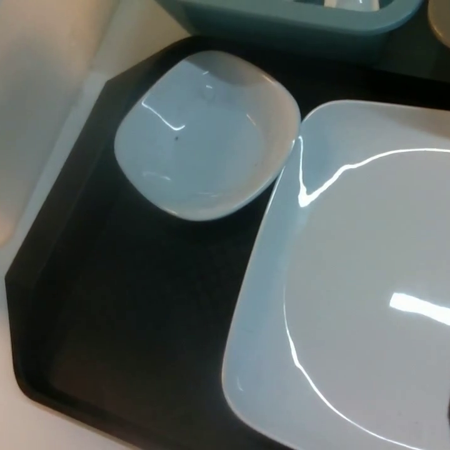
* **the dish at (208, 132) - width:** 127 mm
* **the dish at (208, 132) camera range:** 447 mm
